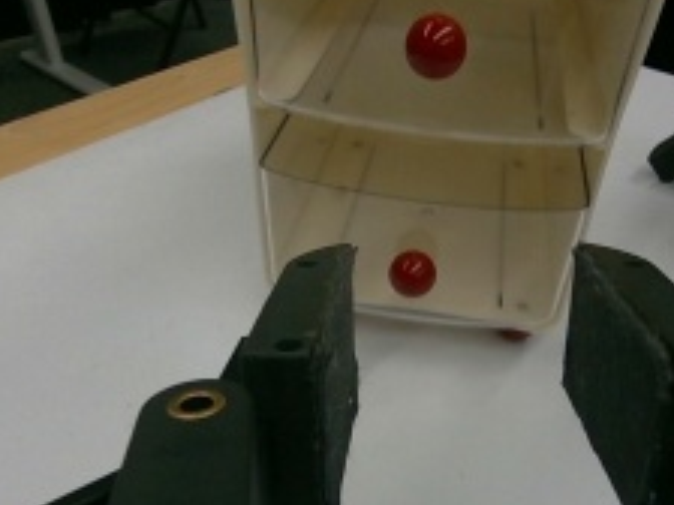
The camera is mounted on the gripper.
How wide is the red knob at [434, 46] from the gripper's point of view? about 16 mm
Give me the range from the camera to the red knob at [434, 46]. about 179 mm
